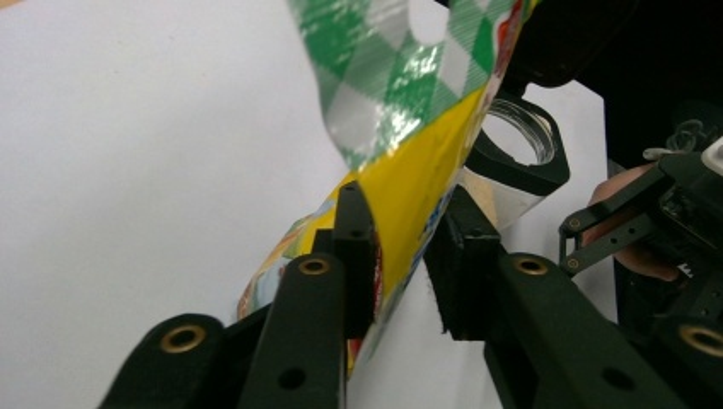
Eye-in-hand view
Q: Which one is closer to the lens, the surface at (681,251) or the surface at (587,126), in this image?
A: The surface at (681,251) is in front.
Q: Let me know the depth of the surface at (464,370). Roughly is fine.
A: Around 226 millimetres.
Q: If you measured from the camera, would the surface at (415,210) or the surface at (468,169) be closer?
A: Looks like the surface at (415,210).
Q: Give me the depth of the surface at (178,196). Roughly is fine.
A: I'd say 225 millimetres.
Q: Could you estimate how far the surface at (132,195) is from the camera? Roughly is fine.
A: The surface at (132,195) sits about 216 millimetres away.
